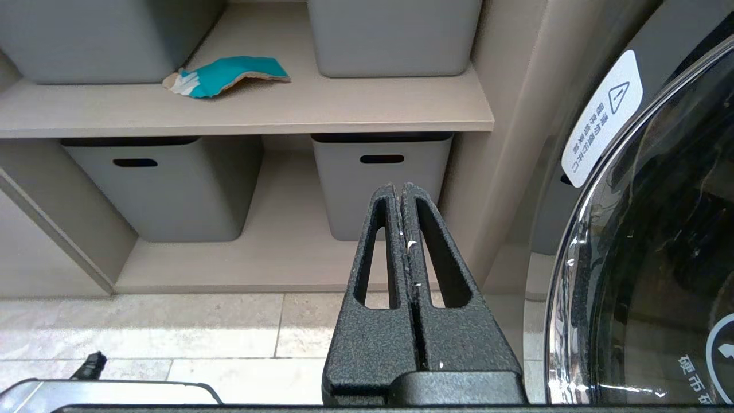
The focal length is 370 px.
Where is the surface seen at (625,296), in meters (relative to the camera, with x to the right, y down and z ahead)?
(0.197, 0.068, 0.280)

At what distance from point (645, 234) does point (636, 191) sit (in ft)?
0.116

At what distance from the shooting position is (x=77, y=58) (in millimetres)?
534

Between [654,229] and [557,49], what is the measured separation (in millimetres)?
207

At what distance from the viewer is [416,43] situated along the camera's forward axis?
52.5 cm

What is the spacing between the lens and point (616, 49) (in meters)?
0.252

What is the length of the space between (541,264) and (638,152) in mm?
132

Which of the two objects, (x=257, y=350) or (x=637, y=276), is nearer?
(x=637, y=276)

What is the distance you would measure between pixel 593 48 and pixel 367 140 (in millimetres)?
390

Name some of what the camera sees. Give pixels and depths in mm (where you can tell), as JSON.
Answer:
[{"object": "round glass appliance door", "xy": [641, 258]}, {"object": "pale tiled floor", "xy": [171, 326], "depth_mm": 779}]

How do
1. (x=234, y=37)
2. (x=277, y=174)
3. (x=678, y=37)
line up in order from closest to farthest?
1. (x=678, y=37)
2. (x=234, y=37)
3. (x=277, y=174)

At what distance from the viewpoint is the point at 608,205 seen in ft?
0.852

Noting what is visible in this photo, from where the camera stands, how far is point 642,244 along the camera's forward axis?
0.851 ft

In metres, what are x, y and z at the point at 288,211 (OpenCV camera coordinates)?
(-0.202, 0.009, 0.933)

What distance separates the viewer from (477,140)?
0.564 meters

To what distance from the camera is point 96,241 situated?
740 mm

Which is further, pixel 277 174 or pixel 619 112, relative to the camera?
pixel 277 174

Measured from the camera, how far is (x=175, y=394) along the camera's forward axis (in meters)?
0.449
